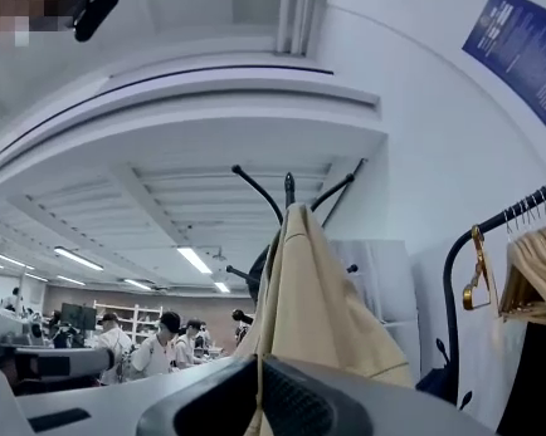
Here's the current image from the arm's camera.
From where the picture was taken, the point at column 121, row 209 is about two hundred nine centimetres away.
As the crow flies, the point at column 121, row 209 to the point at column 389, row 331 is two hundred eighty-nine centimetres.
The camera is separated from the point at column 225, row 101 by one hundred ten centimetres.
The image puts the point at column 389, row 331 at a depth of fifty-six centimetres.
Of the point at column 237, row 125 and the point at column 307, row 151, the more distant from the viewpoint is the point at column 307, row 151.
Looking through the camera, the point at column 88, row 256 is about two hundred eighty-five centimetres away.
